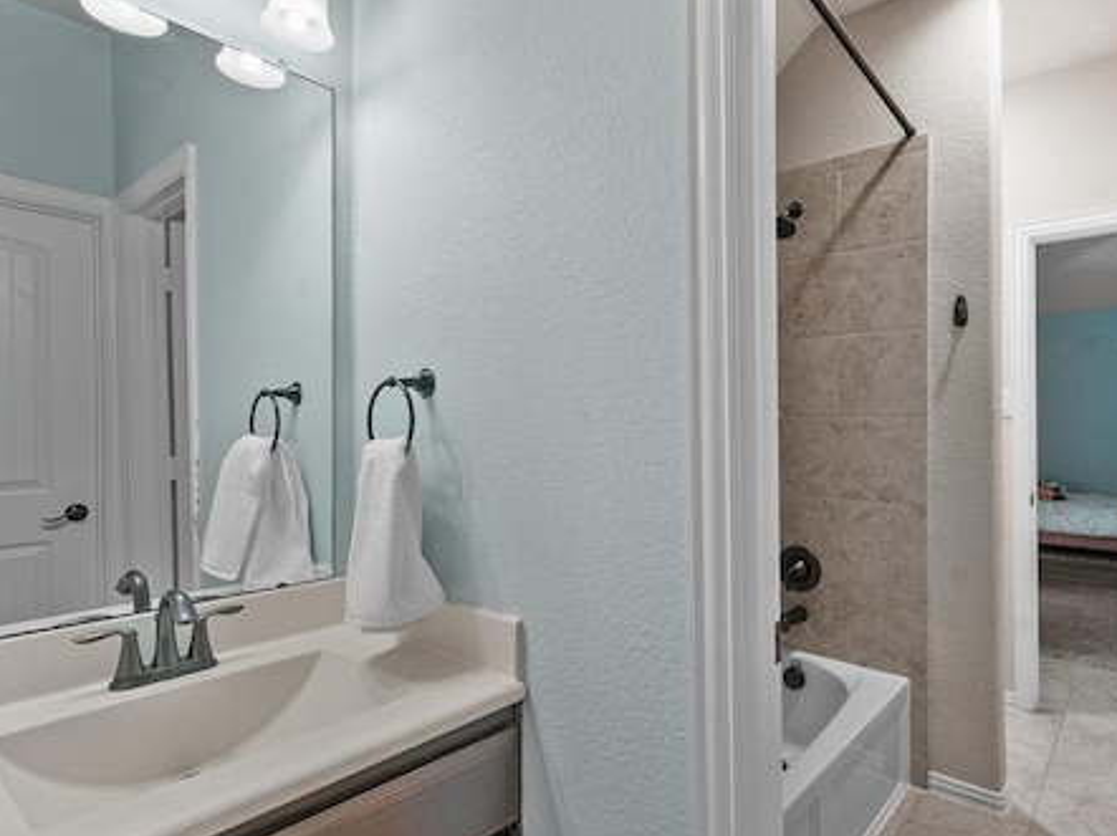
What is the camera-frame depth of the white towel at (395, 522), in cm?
114.7
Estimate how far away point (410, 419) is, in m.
1.295
